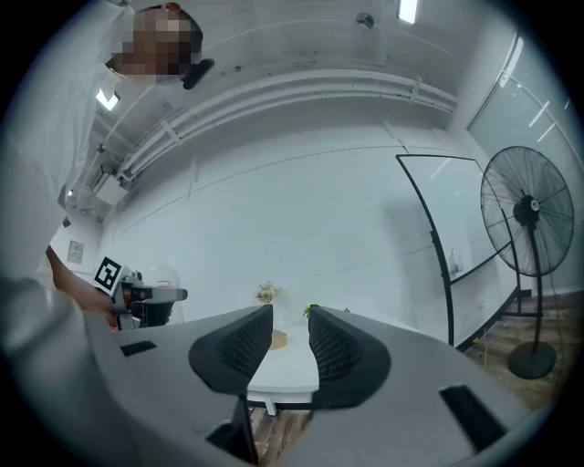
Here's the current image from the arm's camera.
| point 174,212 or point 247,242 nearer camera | Point 247,242. |
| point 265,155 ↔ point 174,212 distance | 1.29 meters. |
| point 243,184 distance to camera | 1.29 meters. |
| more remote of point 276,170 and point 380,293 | Point 276,170. |
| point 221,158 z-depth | 1.52 meters. |
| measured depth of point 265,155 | 1.39 meters. |
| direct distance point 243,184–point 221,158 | 0.68 meters. |
